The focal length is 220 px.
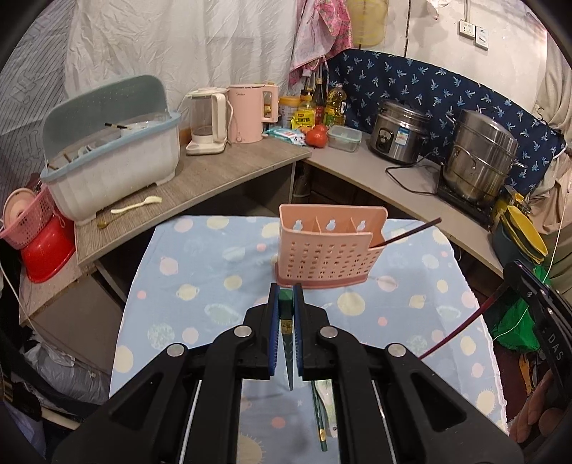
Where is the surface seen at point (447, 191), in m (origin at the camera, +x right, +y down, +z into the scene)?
(0.598, -0.148, 0.646)

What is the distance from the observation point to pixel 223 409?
0.04 meters

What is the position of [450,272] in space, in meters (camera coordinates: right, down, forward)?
(0.399, 0.099, 0.418)

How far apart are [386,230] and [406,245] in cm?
6.7

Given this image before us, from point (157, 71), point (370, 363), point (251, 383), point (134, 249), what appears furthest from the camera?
point (157, 71)

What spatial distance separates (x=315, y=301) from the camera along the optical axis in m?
0.39

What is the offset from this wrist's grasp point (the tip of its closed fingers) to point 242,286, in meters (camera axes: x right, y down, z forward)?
(-0.080, 0.067, 0.262)

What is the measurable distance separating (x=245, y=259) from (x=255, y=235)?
71 mm

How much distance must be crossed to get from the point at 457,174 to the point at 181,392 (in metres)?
0.91

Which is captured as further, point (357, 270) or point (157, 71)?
point (157, 71)

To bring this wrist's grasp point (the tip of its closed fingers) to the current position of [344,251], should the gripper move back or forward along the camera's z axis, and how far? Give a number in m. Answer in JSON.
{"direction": "forward", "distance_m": 0.206}

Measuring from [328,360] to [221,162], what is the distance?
67.7cm

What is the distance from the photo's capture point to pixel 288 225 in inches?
14.43

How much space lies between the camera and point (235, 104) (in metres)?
0.69

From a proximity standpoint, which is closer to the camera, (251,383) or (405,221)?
(251,383)

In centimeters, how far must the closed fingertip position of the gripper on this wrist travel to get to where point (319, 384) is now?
24.2

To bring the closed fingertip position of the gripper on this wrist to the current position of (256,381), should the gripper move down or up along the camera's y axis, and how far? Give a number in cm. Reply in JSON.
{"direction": "down", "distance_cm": 18.9}

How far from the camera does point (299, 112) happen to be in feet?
2.95

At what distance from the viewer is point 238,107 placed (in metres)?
0.69

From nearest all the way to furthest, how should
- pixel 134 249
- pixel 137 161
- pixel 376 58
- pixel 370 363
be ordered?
pixel 370 363 → pixel 137 161 → pixel 134 249 → pixel 376 58

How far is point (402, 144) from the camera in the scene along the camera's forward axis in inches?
30.73

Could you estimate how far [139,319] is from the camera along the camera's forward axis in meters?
0.31

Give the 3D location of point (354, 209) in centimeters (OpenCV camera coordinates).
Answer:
(11.6, -3.8, 36.1)

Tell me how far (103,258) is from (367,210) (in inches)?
24.31

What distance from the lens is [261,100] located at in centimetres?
70.7

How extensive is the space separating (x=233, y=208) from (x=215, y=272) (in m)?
0.66
